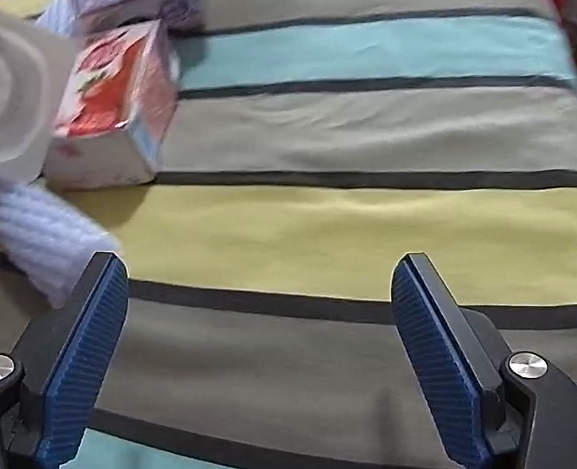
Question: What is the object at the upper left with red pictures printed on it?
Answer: It is a small box-shaped carton.

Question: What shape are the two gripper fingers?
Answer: They are long and narrow, with slanted tips.

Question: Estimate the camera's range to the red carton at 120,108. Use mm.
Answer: The camera is 191 mm from the red carton at 120,108.

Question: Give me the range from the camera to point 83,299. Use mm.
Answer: The camera is 98 mm from point 83,299.

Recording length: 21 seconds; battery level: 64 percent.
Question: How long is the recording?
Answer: The recording is 21 seconds long.

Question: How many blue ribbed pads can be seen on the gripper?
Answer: Two pads.

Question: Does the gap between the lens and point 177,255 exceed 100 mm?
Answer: yes

